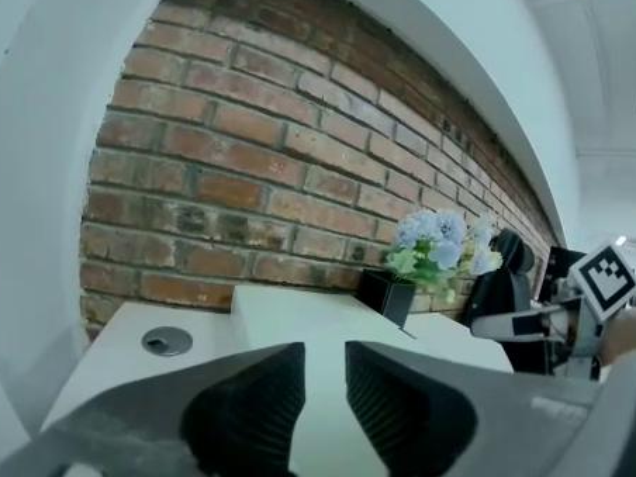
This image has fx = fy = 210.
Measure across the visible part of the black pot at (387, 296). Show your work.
Real span ≈ 11.6 cm
Edges: (360, 281), (410, 306)
Span in pixels = √((410 - 360)² + (306 - 281)²) = 56 px
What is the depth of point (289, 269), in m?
0.379
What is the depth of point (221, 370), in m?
0.065
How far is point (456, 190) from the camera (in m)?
0.574
